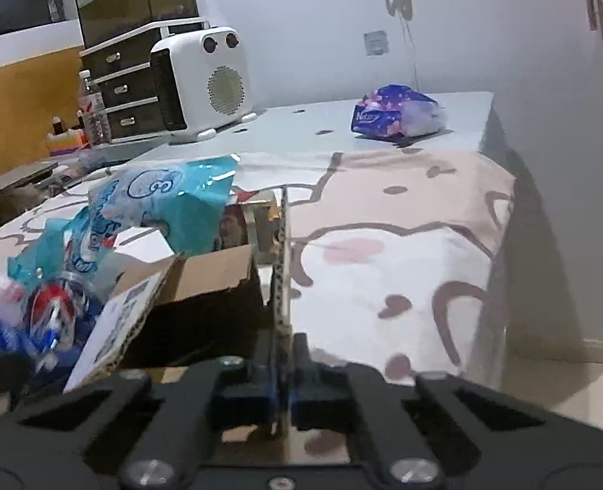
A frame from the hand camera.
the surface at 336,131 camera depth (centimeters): 74
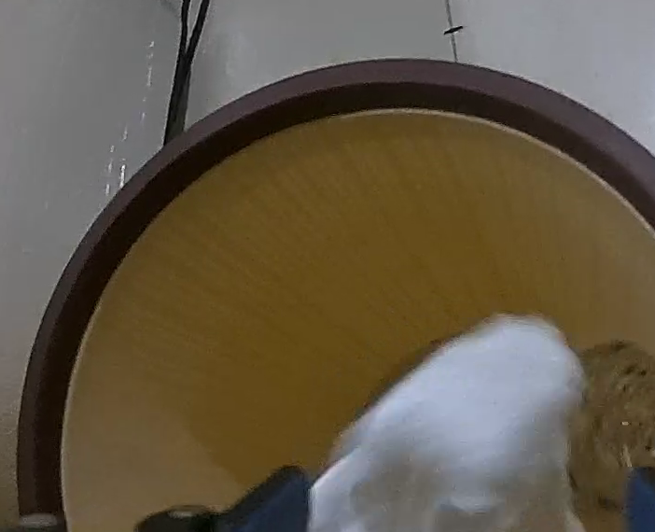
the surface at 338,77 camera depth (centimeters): 22
